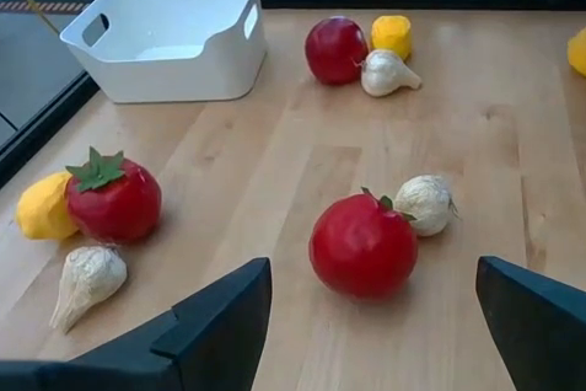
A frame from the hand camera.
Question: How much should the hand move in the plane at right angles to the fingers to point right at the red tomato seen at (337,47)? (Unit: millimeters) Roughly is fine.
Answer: left 10 millimetres, then up 75 millimetres

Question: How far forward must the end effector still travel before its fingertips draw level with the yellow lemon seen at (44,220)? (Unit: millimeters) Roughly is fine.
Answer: 194 millimetres

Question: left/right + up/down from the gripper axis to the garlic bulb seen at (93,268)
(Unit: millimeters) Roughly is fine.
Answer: left 181 millimetres, then down 77 millimetres

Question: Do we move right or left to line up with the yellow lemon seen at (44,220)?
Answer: left

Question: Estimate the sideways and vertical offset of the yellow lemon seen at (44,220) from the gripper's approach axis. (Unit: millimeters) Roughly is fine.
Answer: left 242 millimetres, then down 58 millimetres

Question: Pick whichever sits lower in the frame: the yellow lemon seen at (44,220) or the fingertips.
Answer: the fingertips

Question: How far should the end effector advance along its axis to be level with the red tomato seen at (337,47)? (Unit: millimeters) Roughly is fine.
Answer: 354 millimetres

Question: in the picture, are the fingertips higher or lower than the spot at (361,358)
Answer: higher

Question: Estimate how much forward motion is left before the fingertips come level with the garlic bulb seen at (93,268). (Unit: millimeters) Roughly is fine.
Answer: 151 millimetres

